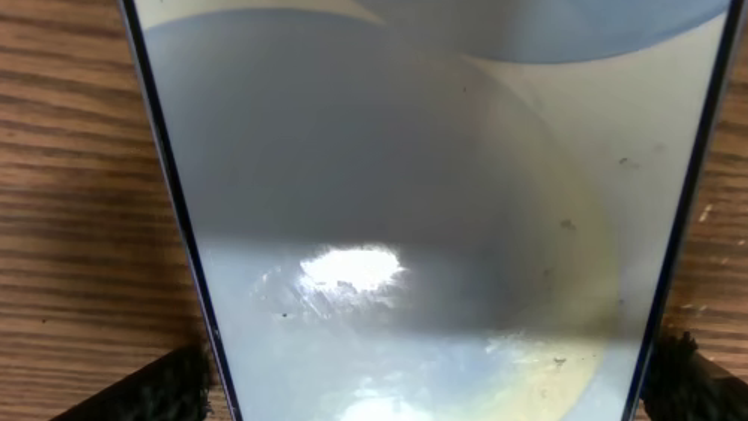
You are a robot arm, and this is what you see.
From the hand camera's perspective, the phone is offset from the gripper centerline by 0.057 m up.
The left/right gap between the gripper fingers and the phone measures 0.004 m to the right.
